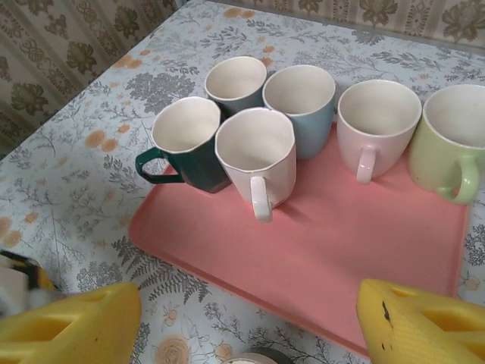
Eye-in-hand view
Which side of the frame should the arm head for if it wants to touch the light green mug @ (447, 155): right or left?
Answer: right
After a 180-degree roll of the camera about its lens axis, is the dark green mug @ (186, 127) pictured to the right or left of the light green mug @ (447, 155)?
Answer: right
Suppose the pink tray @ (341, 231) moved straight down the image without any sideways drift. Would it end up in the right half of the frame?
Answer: yes
